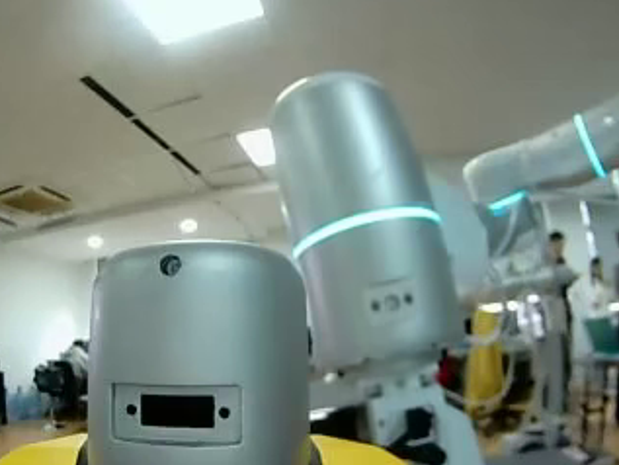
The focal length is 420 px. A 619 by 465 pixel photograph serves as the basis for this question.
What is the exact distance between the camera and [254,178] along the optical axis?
413.9cm

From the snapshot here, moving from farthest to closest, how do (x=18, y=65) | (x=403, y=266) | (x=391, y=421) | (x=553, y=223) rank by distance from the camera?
(x=553, y=223) > (x=18, y=65) > (x=403, y=266) > (x=391, y=421)

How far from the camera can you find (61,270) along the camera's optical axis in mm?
5055

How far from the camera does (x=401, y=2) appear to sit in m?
2.040

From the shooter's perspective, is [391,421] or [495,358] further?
[495,358]

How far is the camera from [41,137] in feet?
8.695

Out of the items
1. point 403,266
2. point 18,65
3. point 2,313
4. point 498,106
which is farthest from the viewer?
point 2,313

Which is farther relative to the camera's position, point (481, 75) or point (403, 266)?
point (481, 75)

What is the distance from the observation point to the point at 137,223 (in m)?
4.572

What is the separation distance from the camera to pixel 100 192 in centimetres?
381.0

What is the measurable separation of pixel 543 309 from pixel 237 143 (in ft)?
8.596

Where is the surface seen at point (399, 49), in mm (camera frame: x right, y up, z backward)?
(626, 1155, -2442)

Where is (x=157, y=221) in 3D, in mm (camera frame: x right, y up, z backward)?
(-1771, 138, -4613)

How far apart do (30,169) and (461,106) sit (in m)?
3.739

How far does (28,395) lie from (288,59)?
16.263 feet

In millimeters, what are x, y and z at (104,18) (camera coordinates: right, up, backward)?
(-996, 1161, -1773)

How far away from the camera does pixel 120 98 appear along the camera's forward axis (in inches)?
97.22

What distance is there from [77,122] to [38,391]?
12.637ft

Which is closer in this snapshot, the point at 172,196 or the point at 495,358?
the point at 495,358

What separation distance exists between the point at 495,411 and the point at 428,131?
2818mm

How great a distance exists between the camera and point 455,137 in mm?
3657

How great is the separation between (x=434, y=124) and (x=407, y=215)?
11.311 ft

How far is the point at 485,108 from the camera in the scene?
317.3 centimetres
